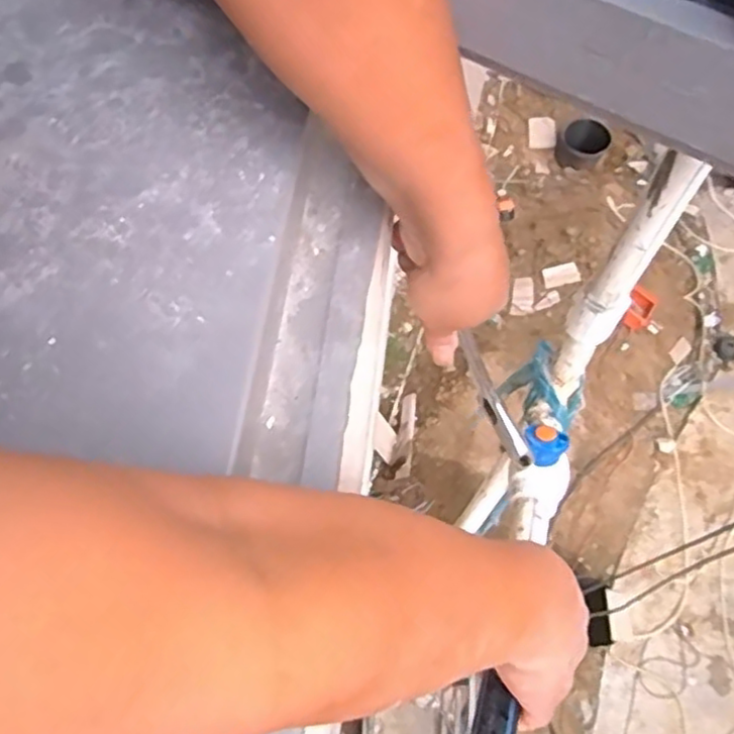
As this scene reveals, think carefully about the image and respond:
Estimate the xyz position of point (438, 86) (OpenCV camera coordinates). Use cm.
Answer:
(3.0, -12.1, 28.9)

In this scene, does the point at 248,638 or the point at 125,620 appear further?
the point at 248,638

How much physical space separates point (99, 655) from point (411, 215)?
10.32 inches

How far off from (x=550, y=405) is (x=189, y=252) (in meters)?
0.370

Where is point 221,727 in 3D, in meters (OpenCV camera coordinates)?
(-0.039, 0.095, 0.172)

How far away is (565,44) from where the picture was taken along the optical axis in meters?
0.277

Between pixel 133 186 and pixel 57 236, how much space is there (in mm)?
48

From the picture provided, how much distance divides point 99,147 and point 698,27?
10.95 inches

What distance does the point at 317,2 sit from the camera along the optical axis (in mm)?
247

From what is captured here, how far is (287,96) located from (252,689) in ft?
1.020

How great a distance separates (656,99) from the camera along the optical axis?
10.77 inches

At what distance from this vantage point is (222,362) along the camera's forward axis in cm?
29.3

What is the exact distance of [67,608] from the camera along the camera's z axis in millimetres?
136

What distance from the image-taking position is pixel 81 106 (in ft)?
1.173

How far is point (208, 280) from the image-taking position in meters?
0.311

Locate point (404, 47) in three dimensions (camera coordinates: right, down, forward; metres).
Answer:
(0.014, -0.128, 0.268)

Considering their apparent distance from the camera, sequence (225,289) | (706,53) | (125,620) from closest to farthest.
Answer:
(125,620)
(706,53)
(225,289)

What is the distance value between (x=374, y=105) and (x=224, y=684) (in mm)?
229

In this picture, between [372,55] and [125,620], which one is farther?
[372,55]

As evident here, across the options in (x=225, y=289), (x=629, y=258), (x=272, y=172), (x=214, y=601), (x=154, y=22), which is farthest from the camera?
(x=629, y=258)

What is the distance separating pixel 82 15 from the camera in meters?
0.387

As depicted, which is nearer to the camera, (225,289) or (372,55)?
(372,55)

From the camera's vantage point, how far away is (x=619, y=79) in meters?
0.275
